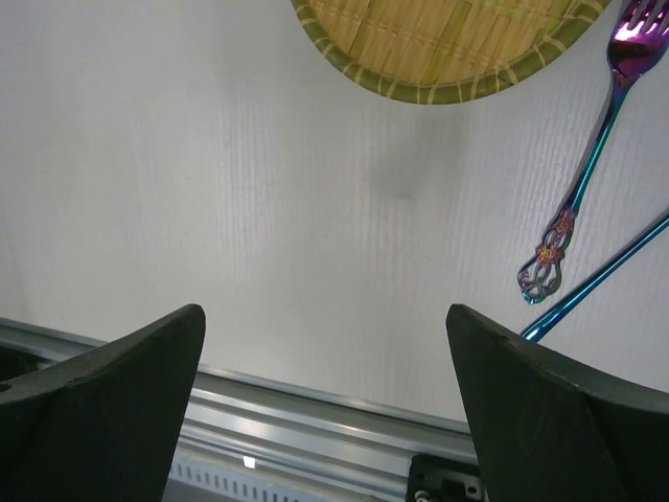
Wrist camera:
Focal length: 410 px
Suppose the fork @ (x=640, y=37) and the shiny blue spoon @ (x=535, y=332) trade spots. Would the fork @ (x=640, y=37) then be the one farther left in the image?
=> yes
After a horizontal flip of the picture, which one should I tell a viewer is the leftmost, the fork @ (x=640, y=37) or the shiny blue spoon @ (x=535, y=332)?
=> the fork
